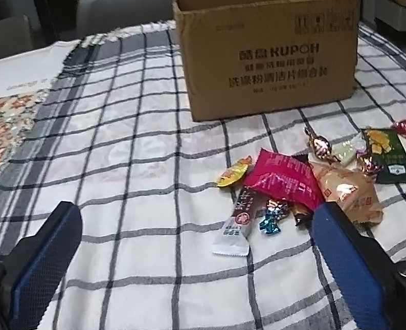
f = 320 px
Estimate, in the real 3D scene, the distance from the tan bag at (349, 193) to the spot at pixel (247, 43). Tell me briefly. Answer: 20.2 centimeters
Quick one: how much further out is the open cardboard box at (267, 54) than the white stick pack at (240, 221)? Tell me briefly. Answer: 7.6 centimeters farther.
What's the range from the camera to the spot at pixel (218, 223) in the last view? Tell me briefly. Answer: It's roughly 29.4 centimeters from the lens.
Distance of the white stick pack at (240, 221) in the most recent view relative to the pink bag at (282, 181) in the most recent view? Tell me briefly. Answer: Best guess: 5.2 centimeters.
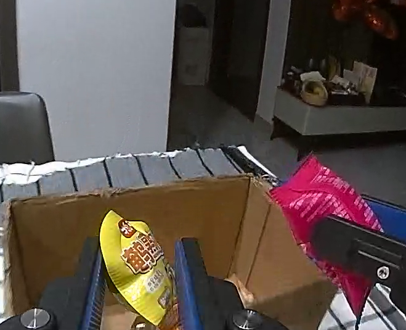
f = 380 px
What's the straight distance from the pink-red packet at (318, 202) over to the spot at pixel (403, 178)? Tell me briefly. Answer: Looks like 264.8 centimeters.
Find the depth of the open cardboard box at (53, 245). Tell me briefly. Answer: The depth is 30.8 centimeters.
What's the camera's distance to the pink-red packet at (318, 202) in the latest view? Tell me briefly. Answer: 15.5 centimeters.
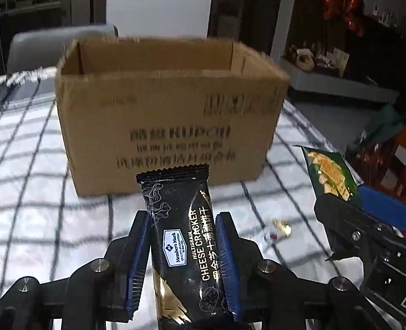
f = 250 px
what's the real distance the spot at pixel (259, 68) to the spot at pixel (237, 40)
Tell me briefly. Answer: Best guess: 343.3 centimeters.
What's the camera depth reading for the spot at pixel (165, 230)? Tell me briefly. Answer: Maybe 11.6 centimeters.
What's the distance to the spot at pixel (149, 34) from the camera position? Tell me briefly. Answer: The spot at pixel (149, 34) sits about 127.1 centimeters away.
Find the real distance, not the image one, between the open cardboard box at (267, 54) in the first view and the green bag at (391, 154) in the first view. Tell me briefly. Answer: Best guess: 18.5 centimeters.
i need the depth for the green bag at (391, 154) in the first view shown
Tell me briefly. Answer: 30.4 centimeters, roughly.
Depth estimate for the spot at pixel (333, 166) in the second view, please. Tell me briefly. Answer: Roughly 244.1 centimeters.
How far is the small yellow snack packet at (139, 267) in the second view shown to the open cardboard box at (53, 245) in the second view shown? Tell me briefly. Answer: Roughly 23.6 centimeters.
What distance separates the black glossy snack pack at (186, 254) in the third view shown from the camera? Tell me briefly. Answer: That's 11.0 centimeters.
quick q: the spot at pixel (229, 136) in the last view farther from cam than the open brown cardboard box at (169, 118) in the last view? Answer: yes
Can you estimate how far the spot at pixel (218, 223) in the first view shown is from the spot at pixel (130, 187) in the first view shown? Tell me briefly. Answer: approx 10.8 centimeters
